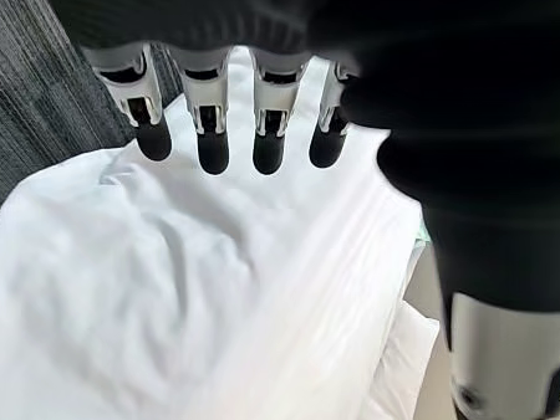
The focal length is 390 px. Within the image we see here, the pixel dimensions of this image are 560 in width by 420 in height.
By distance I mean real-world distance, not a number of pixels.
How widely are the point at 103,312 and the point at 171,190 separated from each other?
0.378 ft

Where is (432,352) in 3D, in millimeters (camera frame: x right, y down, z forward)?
(570, 535, 1432)

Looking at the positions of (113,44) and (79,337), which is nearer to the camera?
(113,44)

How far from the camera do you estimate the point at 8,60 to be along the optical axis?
19.71 inches

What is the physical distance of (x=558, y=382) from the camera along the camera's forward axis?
0.07m

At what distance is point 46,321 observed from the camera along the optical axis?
250 mm

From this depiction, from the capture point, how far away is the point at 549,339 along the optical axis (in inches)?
2.42

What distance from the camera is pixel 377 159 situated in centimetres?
7.2

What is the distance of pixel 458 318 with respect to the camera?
0.232 ft

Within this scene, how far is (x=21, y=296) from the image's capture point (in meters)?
0.25

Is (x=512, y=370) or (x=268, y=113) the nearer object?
(x=512, y=370)

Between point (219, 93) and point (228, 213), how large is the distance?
18.3 centimetres

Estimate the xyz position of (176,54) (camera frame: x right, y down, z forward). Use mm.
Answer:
(-27, -40, 106)

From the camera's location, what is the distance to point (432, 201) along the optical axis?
62 millimetres

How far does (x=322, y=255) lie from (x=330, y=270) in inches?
1.08

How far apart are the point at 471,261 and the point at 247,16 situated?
0.184ft

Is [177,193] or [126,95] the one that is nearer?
[126,95]
